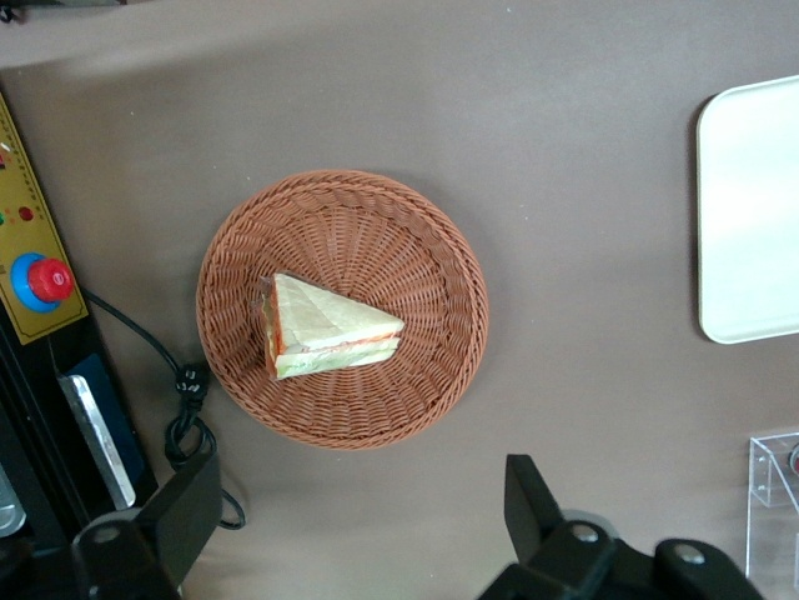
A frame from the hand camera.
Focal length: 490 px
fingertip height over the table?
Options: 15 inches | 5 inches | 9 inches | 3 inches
15 inches
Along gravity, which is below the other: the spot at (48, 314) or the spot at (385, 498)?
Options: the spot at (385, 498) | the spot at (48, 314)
the spot at (385, 498)
